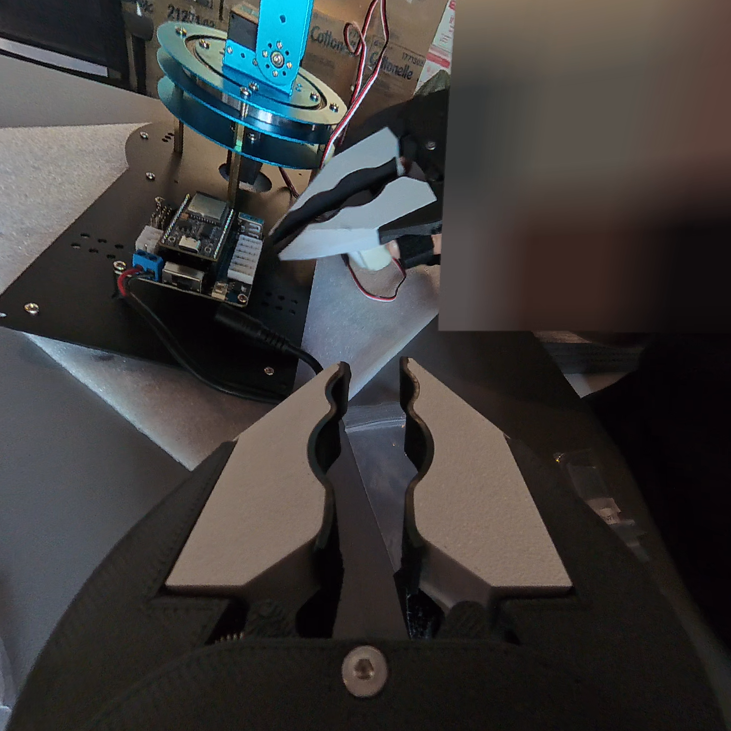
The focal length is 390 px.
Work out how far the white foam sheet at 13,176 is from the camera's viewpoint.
approximately 24.2cm
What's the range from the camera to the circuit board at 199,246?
approximately 19.8cm
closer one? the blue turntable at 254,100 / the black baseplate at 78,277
the black baseplate
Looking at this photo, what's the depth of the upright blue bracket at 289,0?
approximately 23.4cm
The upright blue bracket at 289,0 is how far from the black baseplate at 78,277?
approximately 18.8cm
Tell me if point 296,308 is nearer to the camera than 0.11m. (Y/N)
N
